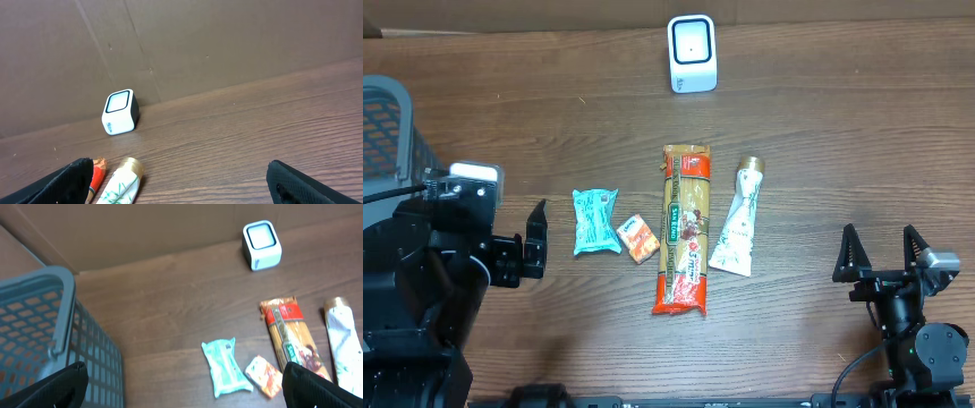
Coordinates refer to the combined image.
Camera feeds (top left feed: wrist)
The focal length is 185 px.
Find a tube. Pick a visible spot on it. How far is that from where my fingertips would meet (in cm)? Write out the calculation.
Where the fingertips would meet: pixel (179, 168), depth ~ 9.5 cm
Tube: pixel (122, 184), depth ~ 29.3 cm
Ahead = object depth - fingertip depth = 29.3 - 9.5 = 19.8 cm
Right of the fingertips ~ -9.1 cm
Down from the fingertips ~ 9.9 cm
Distance = sqrt(ahead**2 + right**2 + down**2) = sqrt(19.8**2 + (-9.1)**2 + 9.9**2) = 23.9 cm
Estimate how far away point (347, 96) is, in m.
0.400
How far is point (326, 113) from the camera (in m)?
0.370
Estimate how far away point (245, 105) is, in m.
0.484
